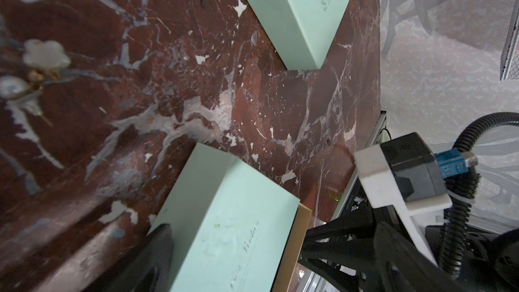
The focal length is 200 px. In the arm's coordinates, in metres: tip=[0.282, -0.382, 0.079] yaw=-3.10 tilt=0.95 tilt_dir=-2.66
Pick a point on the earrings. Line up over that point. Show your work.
Earrings: pixel (44, 55)
Going straight down, the gripper lands at: (236, 214)
Gap right in the image ≈ -0.062 m
Gap up in the image ≈ 0.075 m
Image right, in the arm's axes = (cos(yaw), sin(yaw)) = (cos(-3.10), sin(-3.10)) = (-0.999, -0.042)
Image up, in the arm's axes = (-sin(yaw), cos(yaw)) = (0.042, -0.999)
Move = gap right * image right + gap up * image up = -0.062 * (-0.999, -0.042) + 0.075 * (0.042, -0.999) = (0.065, -0.072) m
Target = tip + move = (0.282, -0.382) + (0.065, -0.072) = (0.347, -0.454) m
Length of the move = sqrt(0.065^2 + (-0.072)^2) = 0.097 m
Already lined up (within 0.02 m)? 0.097 >= 0.02, so no
